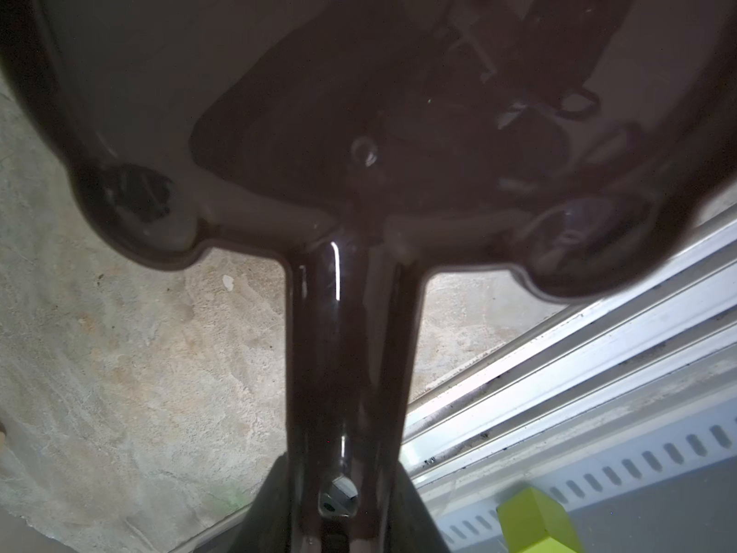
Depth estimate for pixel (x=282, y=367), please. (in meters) 0.190 meters
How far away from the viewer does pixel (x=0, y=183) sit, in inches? 6.0 inches
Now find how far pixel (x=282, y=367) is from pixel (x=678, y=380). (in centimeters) 21.4 centimeters
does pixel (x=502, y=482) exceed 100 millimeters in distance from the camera yep
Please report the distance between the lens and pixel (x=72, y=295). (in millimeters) 177 millimeters
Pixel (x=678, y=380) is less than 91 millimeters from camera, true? nope
